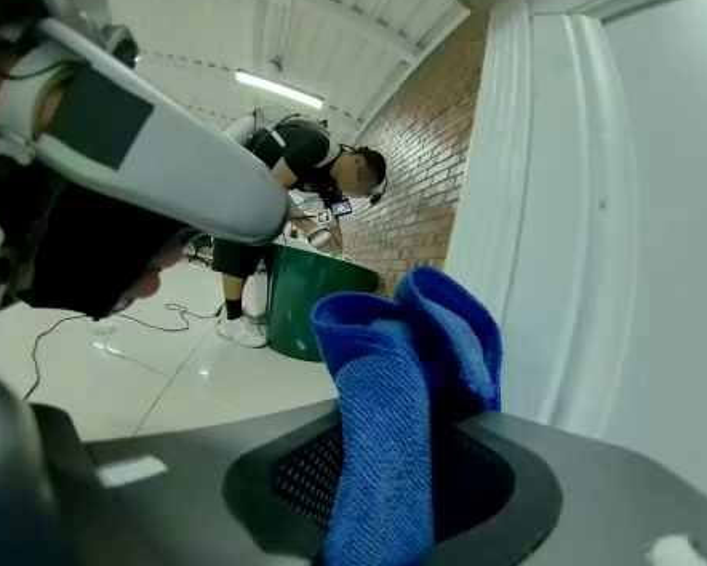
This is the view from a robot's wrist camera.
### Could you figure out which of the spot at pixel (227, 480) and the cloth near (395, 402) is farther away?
the cloth near (395, 402)

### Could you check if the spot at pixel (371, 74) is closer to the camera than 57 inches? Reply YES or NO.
NO

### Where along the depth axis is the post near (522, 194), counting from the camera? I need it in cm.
9.5 centimeters

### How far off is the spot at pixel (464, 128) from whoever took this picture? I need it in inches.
34.9 inches

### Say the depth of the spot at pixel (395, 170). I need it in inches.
59.3 inches

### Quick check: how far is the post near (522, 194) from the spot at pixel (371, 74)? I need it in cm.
304.7 centimeters

